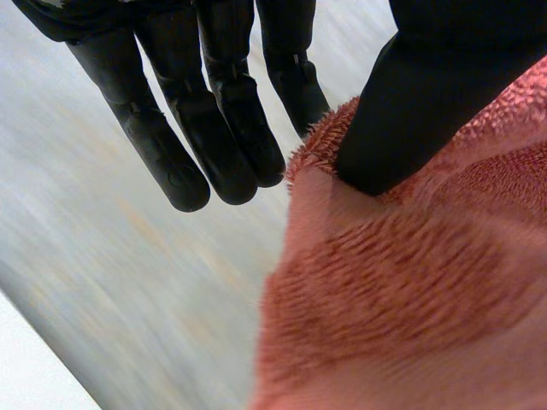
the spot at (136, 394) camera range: 20 inches
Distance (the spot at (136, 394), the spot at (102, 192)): 13 inches
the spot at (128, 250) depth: 21 inches
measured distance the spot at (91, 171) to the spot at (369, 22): 21 inches
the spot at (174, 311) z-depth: 21 inches
